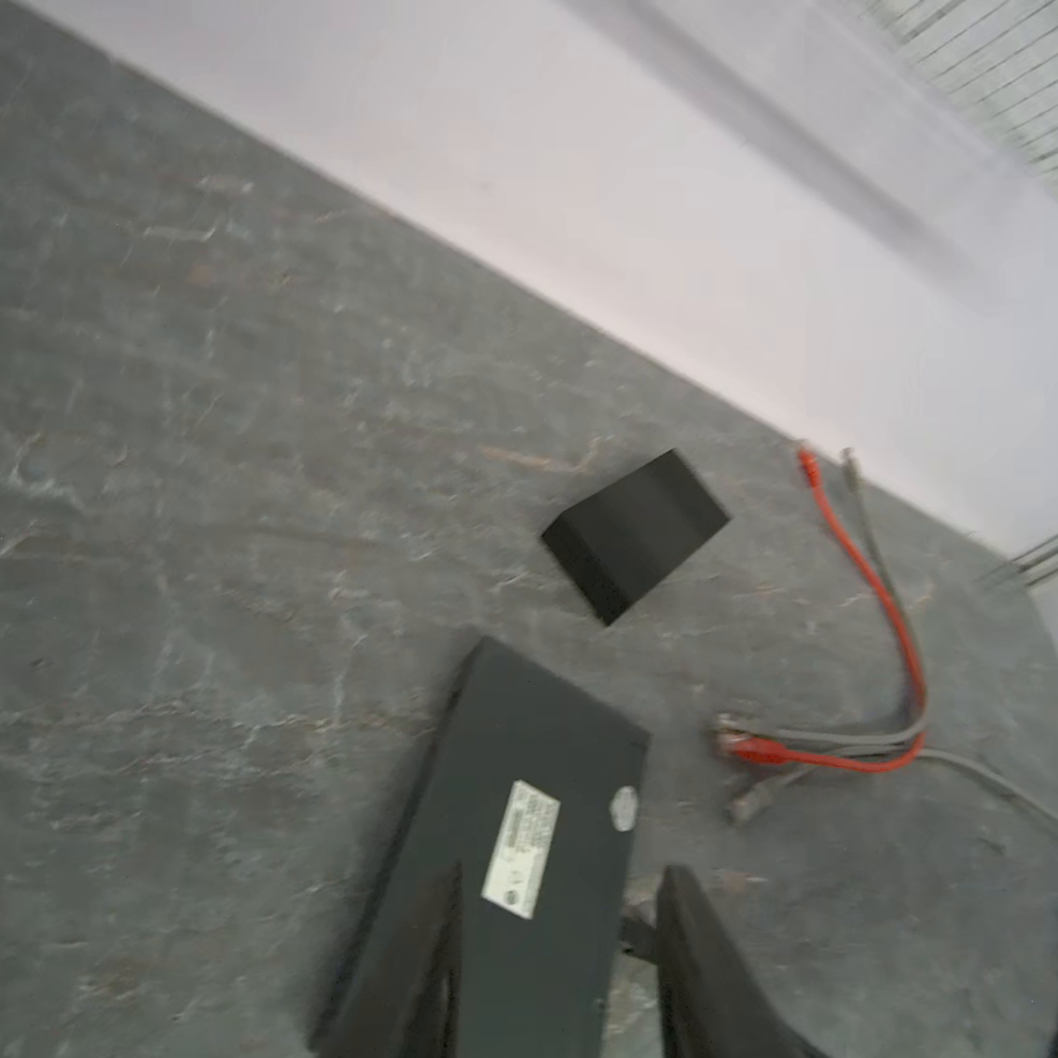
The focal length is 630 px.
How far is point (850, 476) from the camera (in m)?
0.632
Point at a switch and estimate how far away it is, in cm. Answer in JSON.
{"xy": [514, 775], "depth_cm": 27.5}
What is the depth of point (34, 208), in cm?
33.0
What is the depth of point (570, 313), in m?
0.545
